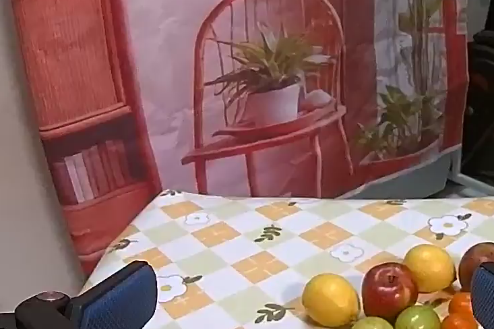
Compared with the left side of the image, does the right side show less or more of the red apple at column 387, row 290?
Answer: more
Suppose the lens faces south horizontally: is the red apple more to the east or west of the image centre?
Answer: west
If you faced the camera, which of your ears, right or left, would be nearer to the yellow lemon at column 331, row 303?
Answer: left
